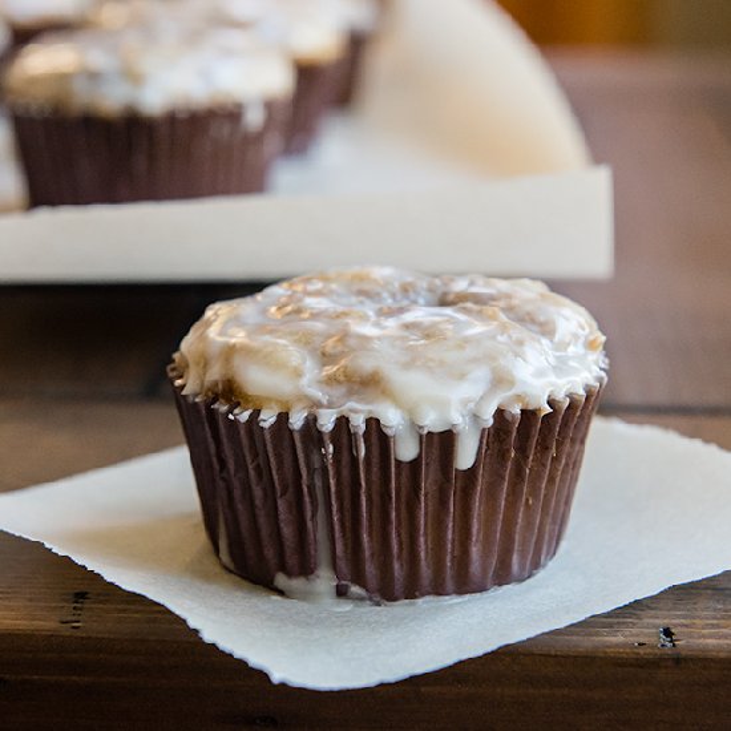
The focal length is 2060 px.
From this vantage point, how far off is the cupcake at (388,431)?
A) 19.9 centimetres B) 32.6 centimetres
B
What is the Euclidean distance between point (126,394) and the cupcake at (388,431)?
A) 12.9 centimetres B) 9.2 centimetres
A
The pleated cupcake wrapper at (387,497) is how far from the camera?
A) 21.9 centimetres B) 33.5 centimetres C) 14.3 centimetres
B
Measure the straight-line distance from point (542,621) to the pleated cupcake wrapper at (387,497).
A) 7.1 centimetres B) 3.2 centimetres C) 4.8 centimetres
B
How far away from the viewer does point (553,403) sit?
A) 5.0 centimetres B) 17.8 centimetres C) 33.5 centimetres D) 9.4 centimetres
C
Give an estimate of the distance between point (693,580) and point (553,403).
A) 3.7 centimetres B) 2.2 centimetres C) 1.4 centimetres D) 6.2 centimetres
A
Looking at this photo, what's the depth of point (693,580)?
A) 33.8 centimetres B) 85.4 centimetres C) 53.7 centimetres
A
